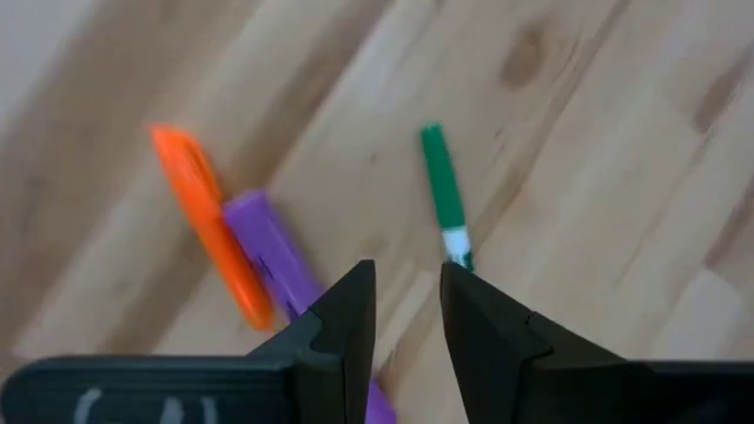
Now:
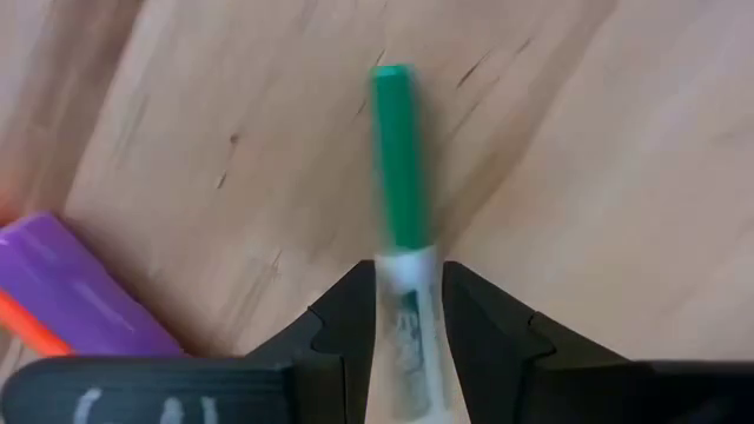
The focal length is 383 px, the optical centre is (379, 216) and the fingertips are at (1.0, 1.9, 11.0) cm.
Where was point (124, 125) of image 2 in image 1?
[311, 145]
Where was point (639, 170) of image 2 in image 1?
[590, 194]
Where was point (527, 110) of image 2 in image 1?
[527, 154]
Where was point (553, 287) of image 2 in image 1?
[547, 272]
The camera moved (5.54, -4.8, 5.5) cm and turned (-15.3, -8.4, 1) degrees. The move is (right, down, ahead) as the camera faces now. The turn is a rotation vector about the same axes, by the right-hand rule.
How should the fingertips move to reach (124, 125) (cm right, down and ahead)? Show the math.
Match in image 1: (311, 145)
Lens distortion: small
Corrected for the turn = (311, 145) rotated by (15.3, 8.4, -1) degrees = (362, 34)
Disparity in x = 362 - 124 = 238 px
Pixels from centre = 362 - 379 = -17 px
Depth = (focal length * move right - pixels from centre * move ahead) / disparity = (383 * 5.54 - (-17) * 5.5) / 238 = (2121.82 - (-93.5)) / 238 = 2215.32 / 238 = 9.3 cm
Right of the camera = (x - centre x) * depth / focal length = (124 - 379) * 9.3 / 383 = -6.2 cm
Down from the camera = (y - centre y) * depth / focal length = (125 - 216) * 9.3 / 383 = -2.2 cm
Offset = (right, down, depth) - fingertips = (-6.2, -2.2, 9.3) - (1.0, 1.9, 11.0) = (-7.2, -4.1, -1.7) cm
Is that point where the fingertips would close? no
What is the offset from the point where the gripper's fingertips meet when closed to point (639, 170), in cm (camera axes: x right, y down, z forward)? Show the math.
Match in image 1: (590, 194)
Lens distortion: small
Corrected for the turn = (590, 194) rotated by (15.3, 8.4, -1) degrees = (685, 74)
Disparity in y = 74 - 170 = -96 px
Pixels from centre = 74 - 216 = -142 px
Depth = (focal length * move down - pixels from centre * move ahead) / disparity = (383 * (-4.8) - (-142) * 5.5) / (-96) = (-1838.4 - (-781)) / (-96) = -1057.4 / (-96) = 11.0 cm
Right of the camera = (x - centre x) * depth / focal length = (639 - 379) * 11.0 / 383 = 7.5 cm
Down from the camera = (y - centre y) * depth / focal length = (170 - 216) * 11.0 / 383 = -1.3 cm
Offset = (right, down, depth) - fingertips = (7.5, -1.3, 11.0) - (1.0, 1.9, 11.0) = (6.5, -3.2, 0.0) cm
Is that point where the fingertips would close? no
